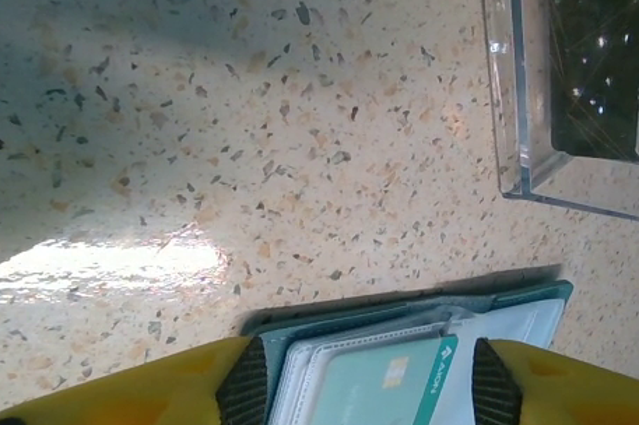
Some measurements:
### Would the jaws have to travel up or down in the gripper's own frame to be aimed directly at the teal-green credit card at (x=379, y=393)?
down

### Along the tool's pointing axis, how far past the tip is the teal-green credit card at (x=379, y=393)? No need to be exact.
5 cm

